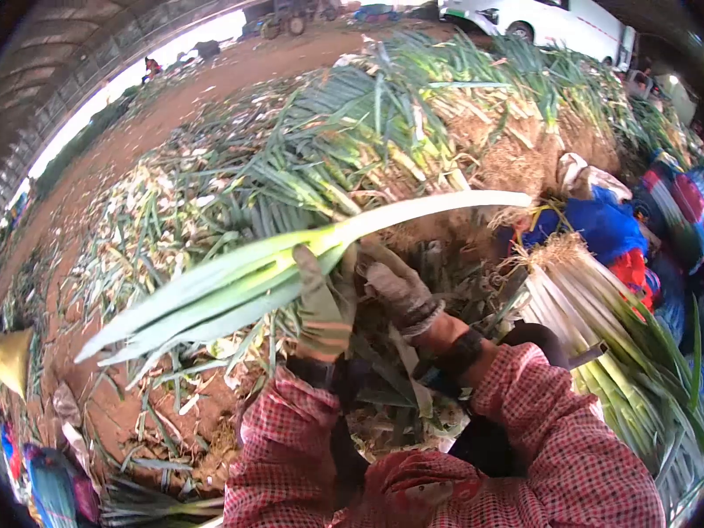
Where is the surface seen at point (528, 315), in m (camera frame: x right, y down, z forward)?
(0.453, 0.129, 0.580)

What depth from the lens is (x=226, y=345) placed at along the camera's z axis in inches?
31.92

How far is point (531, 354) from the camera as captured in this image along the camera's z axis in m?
0.27

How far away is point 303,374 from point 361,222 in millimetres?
202

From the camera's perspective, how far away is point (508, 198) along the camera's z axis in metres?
0.40

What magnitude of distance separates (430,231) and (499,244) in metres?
0.28

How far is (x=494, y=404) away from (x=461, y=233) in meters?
0.72

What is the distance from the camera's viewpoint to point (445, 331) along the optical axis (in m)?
0.31

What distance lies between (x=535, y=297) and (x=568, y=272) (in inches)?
4.90

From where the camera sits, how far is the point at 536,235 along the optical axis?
877 mm

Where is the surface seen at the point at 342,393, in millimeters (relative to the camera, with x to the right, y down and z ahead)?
(-28, 348, 672)

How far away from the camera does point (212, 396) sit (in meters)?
0.74

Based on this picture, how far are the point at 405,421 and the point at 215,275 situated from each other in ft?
1.96

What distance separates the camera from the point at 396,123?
33.58 inches

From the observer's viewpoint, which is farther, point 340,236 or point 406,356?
point 406,356

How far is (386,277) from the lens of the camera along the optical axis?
0.32m

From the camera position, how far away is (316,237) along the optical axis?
33.7 centimetres

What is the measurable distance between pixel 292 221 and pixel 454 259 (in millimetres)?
625

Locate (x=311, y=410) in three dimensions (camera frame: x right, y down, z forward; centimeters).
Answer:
(-4.6, 16.6, 27.2)
